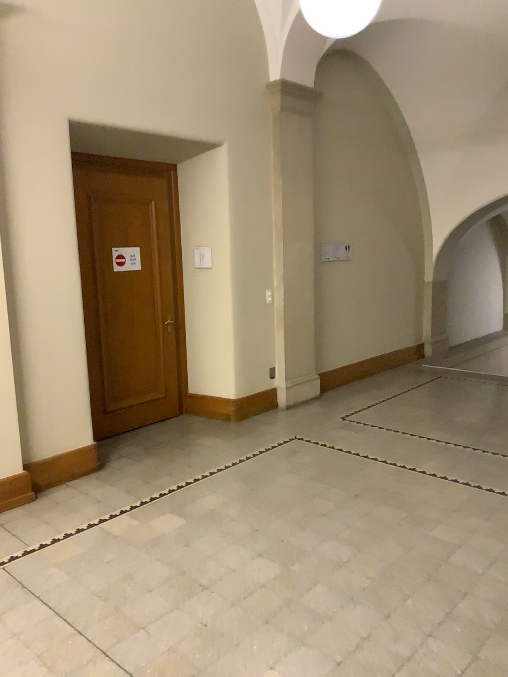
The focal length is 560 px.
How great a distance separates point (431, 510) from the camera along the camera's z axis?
3.56m

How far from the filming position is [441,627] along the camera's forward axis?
2506 millimetres

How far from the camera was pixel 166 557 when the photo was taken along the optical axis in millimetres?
3111

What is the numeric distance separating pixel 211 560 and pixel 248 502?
72 centimetres

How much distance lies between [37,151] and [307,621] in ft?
11.0

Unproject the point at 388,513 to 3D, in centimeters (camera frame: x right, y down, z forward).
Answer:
(86, 115, 355)

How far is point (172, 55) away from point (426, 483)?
12.9 feet

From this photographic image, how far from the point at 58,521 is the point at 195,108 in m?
3.47

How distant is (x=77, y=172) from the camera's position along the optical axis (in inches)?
185

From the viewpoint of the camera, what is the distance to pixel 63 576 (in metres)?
2.96

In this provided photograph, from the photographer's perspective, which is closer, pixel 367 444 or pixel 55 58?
pixel 55 58

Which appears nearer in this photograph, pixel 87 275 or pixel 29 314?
pixel 29 314

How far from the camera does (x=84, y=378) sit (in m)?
4.38

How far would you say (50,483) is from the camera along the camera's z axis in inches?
160

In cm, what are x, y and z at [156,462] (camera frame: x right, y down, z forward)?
(-78, 106, 452)

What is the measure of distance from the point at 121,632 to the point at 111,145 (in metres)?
3.66

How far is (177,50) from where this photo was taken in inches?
186

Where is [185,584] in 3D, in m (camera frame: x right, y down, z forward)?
(-0.35, 1.29, 2.86)

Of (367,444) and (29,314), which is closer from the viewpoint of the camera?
(29,314)

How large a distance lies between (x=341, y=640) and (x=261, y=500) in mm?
1409

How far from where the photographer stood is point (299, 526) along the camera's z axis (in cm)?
342
